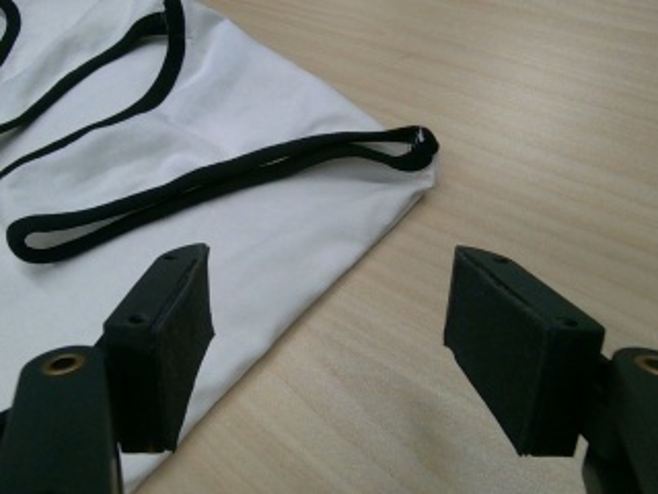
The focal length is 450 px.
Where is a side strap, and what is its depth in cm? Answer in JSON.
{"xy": [270, 163], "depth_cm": 19.5}
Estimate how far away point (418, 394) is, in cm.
14.4
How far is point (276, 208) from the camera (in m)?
0.191
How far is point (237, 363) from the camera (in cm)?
15.6
